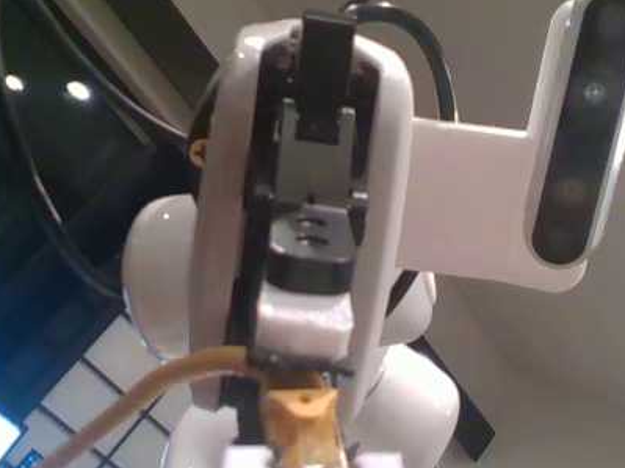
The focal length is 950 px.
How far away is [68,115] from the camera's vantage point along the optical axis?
4.07 metres

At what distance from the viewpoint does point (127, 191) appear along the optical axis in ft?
13.98

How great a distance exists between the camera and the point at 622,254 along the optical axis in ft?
10.62

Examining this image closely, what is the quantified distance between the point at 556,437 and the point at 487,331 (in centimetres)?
55.7

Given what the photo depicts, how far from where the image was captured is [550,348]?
13.455ft

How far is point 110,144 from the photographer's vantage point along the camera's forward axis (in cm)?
418.6

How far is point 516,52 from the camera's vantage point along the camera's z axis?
9.305 ft

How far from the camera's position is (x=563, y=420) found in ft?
13.73

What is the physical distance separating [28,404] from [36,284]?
500 millimetres

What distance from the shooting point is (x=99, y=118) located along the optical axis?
4143mm

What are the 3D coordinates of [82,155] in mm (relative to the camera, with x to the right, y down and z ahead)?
(-982, -333, 4120)

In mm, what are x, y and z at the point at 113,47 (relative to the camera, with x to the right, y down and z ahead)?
(-764, -716, 3721)

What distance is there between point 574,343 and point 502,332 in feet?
1.37

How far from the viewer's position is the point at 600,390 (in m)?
4.11

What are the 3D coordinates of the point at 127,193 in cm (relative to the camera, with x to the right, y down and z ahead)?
(-81.8, -18.0, 426.1)
